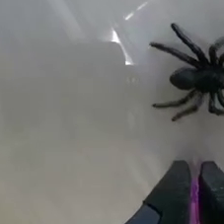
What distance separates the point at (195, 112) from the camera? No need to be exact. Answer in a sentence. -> The camera is 4 in from the point at (195, 112).
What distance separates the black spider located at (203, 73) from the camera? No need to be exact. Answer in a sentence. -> The camera is 4 in from the black spider located at (203, 73).
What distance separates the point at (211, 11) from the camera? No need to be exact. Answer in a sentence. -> The camera is 3 in from the point at (211, 11).
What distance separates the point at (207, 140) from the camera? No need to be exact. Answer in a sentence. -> The camera is 4 in from the point at (207, 140).
